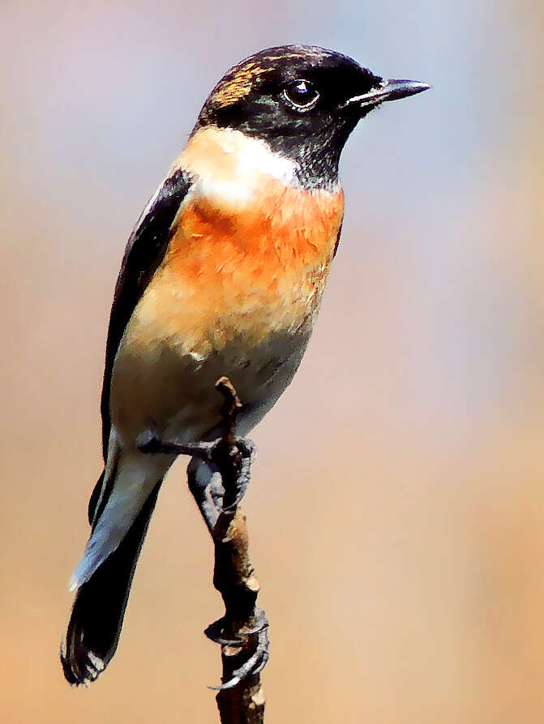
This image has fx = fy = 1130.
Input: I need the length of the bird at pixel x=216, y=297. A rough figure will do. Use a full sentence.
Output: The estimated length of the bird at pixel x=216, y=297 is 5 inches.
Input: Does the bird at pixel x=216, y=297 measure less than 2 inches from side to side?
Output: yes
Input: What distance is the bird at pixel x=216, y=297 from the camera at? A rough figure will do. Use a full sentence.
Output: The estimated depth of the bird at pixel x=216, y=297 from the camera is 8 inches.
